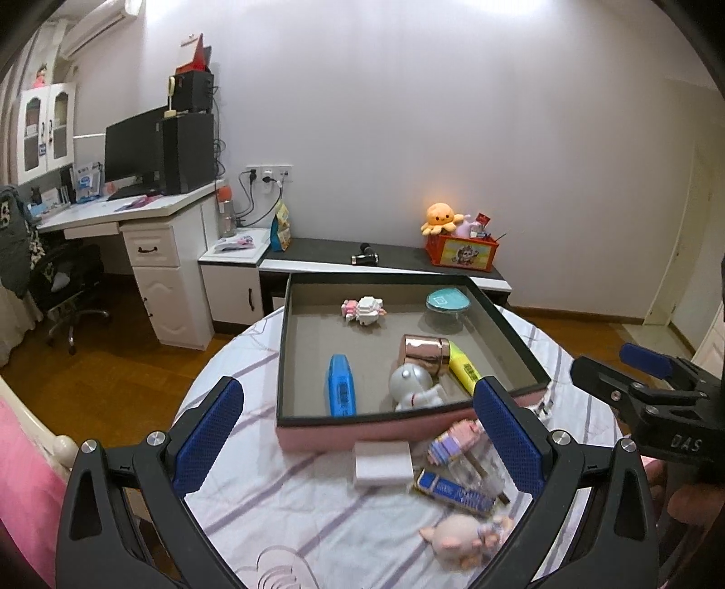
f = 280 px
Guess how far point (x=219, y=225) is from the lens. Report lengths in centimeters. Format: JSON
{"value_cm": 127.1}
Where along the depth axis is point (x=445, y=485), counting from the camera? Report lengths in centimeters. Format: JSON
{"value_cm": 19.0}
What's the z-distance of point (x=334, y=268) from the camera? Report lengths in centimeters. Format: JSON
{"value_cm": 117.5}
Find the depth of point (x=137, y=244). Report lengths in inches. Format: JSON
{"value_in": 34.9}
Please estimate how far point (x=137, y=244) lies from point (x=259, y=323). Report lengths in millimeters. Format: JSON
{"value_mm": 961}
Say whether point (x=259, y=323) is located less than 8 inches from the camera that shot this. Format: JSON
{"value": false}
